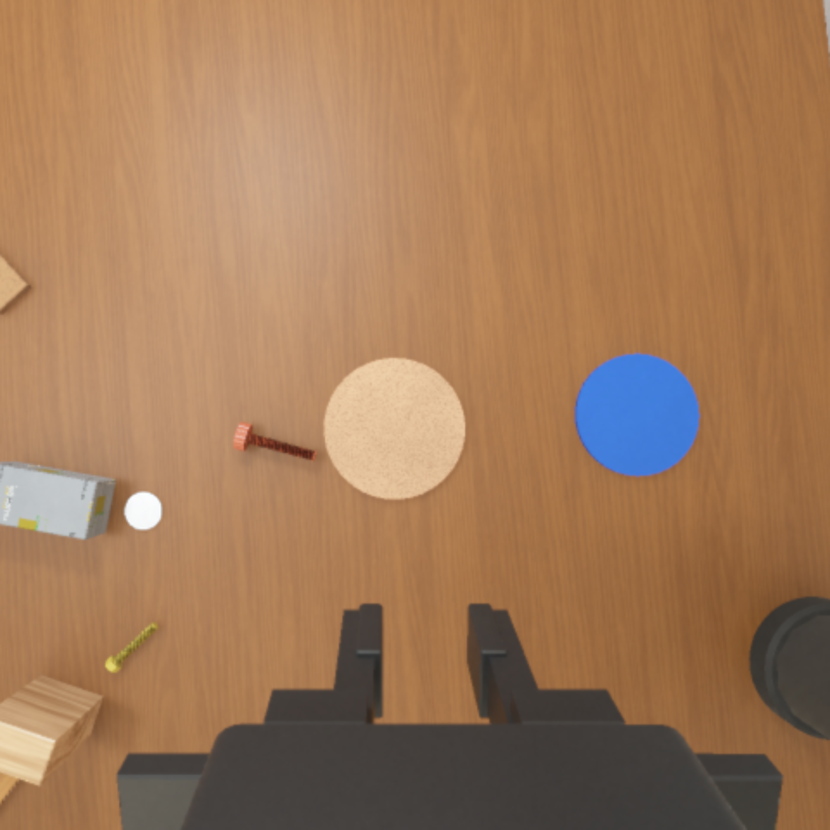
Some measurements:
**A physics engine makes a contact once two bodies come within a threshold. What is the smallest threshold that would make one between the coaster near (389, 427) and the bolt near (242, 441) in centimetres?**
0.8

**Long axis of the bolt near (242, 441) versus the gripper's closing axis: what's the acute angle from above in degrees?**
16

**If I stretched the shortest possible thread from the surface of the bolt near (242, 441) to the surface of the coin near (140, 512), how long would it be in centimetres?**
6.6

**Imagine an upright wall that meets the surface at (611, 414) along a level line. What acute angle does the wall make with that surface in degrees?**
90

